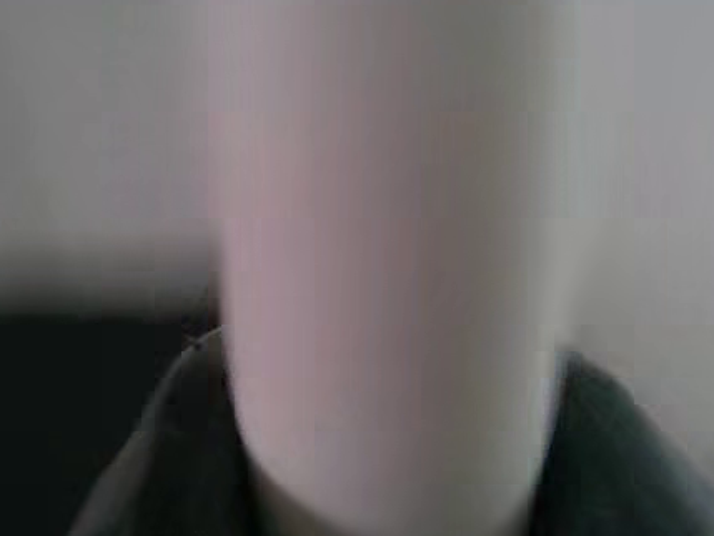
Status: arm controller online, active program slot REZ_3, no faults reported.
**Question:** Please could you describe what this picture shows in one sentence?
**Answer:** A blurry, pale pinkish-white column-like shape fills the middle of the view, with dark shapes low on either side and a plain grey background.

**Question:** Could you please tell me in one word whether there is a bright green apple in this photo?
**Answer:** No

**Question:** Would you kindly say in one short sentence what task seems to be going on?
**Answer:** The gripper seems to be approaching or grasping a pale, upright object.

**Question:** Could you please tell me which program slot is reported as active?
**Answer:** Slot REZ_3

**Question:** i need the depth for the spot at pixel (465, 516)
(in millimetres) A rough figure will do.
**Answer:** Somewhere near 63mm.

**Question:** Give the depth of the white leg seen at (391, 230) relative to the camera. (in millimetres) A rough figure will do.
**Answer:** That's 56mm.

